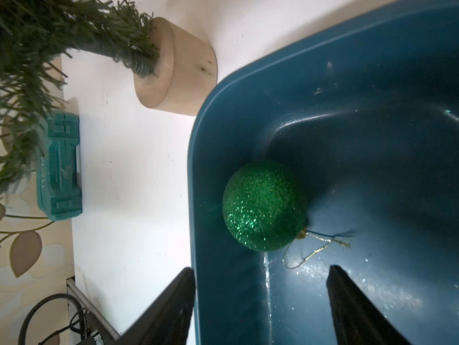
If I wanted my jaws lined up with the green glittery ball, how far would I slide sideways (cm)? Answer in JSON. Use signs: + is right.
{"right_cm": 0.4}
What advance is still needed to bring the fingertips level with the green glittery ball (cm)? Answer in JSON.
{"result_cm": 2.7}
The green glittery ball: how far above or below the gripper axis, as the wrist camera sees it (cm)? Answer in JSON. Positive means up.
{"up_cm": 2.1}
